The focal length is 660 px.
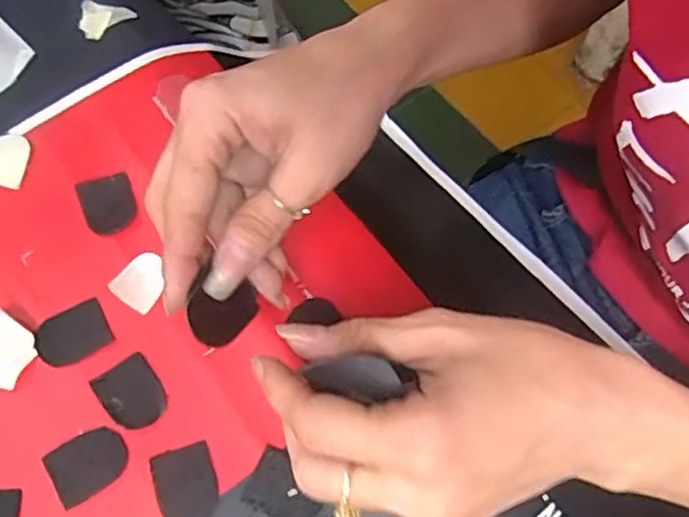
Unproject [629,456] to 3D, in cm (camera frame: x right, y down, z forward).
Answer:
(10.3, 7.2, 23.9)

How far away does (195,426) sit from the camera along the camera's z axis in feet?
1.025

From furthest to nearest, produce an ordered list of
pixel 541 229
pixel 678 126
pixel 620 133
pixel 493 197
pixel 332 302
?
pixel 493 197 > pixel 541 229 > pixel 332 302 > pixel 620 133 > pixel 678 126

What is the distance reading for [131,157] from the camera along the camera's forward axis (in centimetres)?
36.1

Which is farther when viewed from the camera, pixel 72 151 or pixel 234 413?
pixel 72 151

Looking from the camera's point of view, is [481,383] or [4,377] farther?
[4,377]

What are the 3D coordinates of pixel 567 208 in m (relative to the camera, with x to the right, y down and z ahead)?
(0.144, -0.032, 0.429)

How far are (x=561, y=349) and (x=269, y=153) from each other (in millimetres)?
134

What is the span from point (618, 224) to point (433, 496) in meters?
0.264

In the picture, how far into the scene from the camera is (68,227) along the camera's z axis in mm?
351

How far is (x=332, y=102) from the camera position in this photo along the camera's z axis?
10.22 inches

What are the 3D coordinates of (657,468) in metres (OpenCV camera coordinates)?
(0.114, 0.076, 0.240)

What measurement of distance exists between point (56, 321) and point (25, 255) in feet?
0.138

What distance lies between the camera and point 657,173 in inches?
11.08

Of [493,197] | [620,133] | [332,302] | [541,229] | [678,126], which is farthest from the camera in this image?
[493,197]

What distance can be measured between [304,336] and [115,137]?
7.43 inches

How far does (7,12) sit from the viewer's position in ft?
1.300

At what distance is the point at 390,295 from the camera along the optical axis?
33.6cm

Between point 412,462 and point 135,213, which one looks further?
point 135,213

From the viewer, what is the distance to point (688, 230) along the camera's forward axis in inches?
11.52

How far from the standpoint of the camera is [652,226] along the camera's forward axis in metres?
0.319

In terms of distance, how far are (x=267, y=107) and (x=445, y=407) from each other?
5.09 inches

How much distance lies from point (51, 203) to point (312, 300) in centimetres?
15.0
